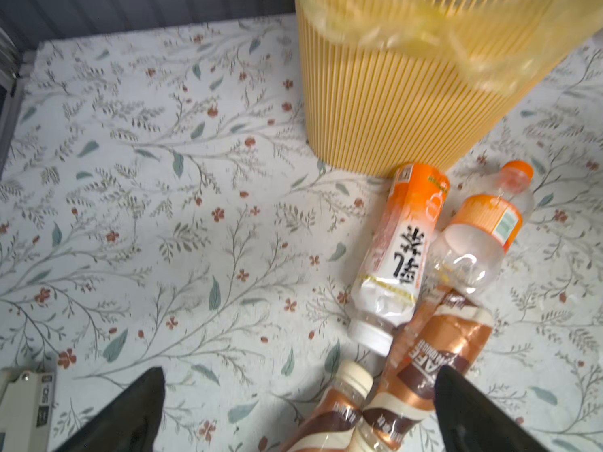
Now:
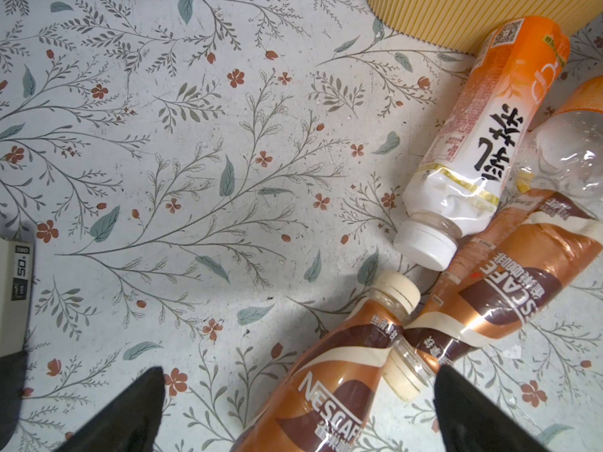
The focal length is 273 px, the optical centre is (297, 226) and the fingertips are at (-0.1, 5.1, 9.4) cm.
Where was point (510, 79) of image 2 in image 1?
[410, 207]
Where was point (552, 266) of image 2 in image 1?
[456, 348]
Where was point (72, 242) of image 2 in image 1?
[87, 365]
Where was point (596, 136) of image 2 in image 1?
[473, 243]
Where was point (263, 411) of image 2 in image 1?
out of view
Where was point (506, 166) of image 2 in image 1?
[416, 271]
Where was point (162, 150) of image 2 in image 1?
[162, 278]
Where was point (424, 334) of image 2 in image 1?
[377, 414]
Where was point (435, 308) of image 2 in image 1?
[384, 389]
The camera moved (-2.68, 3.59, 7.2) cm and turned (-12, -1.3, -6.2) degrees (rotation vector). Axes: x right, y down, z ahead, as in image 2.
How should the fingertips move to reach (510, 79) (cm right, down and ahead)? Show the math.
In image 1: (410, 207)
Lens distortion: small
Corrected for the turn = (410, 207) rotated by (12, 1.3, 6.2) degrees = (426, 161)
Parallax in x = 426 - 510 = -84 px
Pixels from centre = 426 - 297 = 129 px
Depth = (focal length × move right - pixels from centre × move ahead) / parallax = (273 × (-2.68) - 129 × 7.2) / (-84) = (-731.64 - 928.8) / (-84) = -1660.44 / (-84) = 19.8 cm
Right of the camera ≈ 15.5 cm
Down from the camera ≈ -10.0 cm
From the fingertips = (right, down, depth) - fingertips = (15.5, -10.0, 19.8) - (-0.1, 5.1, 9.4) = (15.6, -15.1, 10.4) cm
Would closing now pinch that exact spot? no
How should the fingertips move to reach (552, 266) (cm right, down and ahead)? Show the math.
In image 1: (456, 348)
Lens distortion: small
Corrected for the turn = (456, 348) rotated by (12, 1.3, 6.2) degrees = (442, 301)
Parallax in x = 442 - 552 = -110 px
Pixels from centre = 442 - 297 = 145 px
Depth = (focal length × move right - pixels from centre × move ahead) / parallax = (273 × (-2.68) - 145 × 7.2) / (-110) = (-731.64 - 1044) / (-110) = -1775.64 / (-110) = 16.1 cm
Right of the camera ≈ 15.0 cm
Down from the camera ≈ 2.2 cm
From the fingertips = (right, down, depth) - fingertips = (15.0, 2.2, 16.1) - (-0.1, 5.1, 9.4) = (15.1, -2.9, 6.7) cm
Would closing now pinch that exact spot? no
